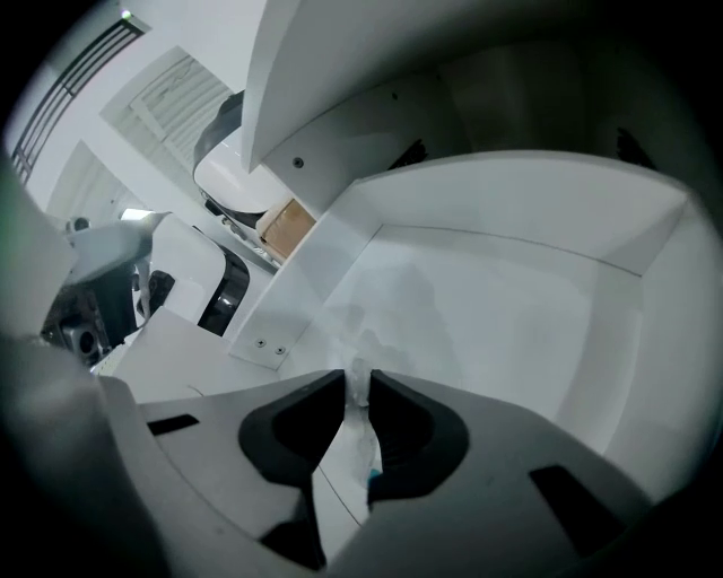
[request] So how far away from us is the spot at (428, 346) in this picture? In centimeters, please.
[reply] 13.3 cm
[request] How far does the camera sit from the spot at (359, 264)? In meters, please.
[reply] 0.242 m
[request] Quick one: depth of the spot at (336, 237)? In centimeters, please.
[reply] 22.4 cm
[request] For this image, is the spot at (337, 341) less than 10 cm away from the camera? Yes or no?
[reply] No
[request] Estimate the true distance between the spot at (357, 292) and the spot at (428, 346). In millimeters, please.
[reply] 111 mm
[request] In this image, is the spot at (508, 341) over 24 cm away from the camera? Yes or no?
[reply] No
